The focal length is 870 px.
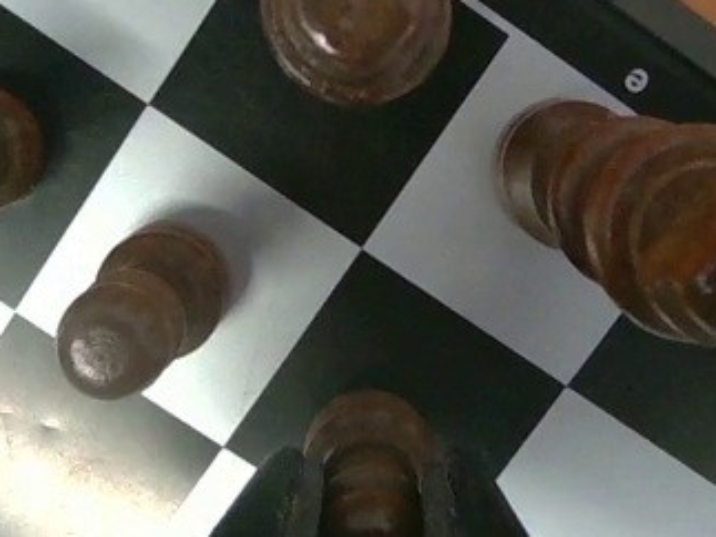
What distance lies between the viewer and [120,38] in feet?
0.339

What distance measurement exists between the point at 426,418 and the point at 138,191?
0.151ft

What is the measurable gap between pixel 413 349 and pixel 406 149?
25 millimetres

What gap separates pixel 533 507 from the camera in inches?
4.55

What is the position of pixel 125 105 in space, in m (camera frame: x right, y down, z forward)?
(-0.028, -0.020, 0.105)

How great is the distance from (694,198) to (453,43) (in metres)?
0.052

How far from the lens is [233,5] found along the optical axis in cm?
10.2

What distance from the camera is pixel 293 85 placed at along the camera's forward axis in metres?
0.104

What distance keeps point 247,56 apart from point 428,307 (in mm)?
38

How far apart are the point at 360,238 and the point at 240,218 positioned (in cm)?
1.5

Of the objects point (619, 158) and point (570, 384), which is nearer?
point (619, 158)

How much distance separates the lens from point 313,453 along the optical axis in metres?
0.101

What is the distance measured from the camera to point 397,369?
0.366 ft

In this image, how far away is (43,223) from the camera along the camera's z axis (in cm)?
10.8

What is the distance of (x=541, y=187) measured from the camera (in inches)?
3.42

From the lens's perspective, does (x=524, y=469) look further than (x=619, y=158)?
Yes

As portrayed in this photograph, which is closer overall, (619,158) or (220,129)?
(619,158)

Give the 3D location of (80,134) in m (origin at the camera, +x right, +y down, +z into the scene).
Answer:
(-0.034, -0.017, 0.106)

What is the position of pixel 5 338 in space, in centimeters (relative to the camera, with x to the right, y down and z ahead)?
(-4.5, 0.9, 11.2)

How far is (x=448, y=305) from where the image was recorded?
0.110 meters
